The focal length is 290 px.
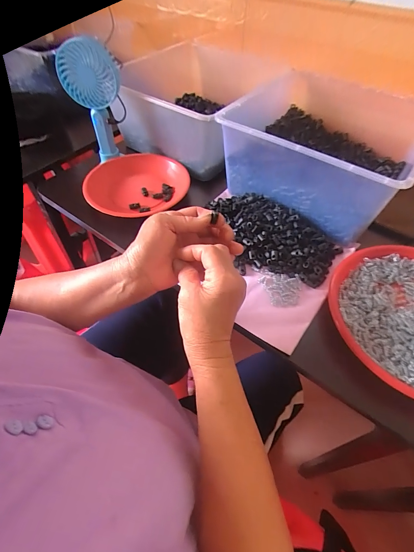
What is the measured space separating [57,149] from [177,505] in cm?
71.1

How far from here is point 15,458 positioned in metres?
0.190

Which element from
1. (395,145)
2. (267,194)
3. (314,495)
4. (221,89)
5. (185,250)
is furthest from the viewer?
(314,495)

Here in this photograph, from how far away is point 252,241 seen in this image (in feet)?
1.533

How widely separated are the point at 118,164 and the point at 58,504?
22.12 inches

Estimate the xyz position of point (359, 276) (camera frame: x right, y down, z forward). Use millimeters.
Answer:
(228, 0, 438)

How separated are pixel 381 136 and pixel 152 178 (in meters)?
0.511

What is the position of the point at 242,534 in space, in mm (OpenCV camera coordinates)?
(30, 216, 245)

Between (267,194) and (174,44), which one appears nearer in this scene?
(267,194)

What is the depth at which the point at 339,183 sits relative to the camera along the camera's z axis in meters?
0.410

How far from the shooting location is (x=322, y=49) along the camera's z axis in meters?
0.575

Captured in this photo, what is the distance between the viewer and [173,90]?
89.0 cm

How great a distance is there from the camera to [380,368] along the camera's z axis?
343 millimetres

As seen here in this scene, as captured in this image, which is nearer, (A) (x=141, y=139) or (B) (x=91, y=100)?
(B) (x=91, y=100)

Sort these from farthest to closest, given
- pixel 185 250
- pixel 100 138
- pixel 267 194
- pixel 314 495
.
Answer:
pixel 314 495 > pixel 100 138 > pixel 267 194 > pixel 185 250

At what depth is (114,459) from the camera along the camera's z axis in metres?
0.230

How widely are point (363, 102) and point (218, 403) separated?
2.142 feet

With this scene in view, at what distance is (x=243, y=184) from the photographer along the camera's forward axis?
53.2 cm

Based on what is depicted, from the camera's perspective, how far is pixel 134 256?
32.7 centimetres

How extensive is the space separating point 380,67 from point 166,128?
0.440 metres

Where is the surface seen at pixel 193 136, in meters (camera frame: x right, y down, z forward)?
(-0.023, -0.245, 0.517)

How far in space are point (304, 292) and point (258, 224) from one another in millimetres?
128

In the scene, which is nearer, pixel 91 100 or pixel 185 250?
pixel 185 250
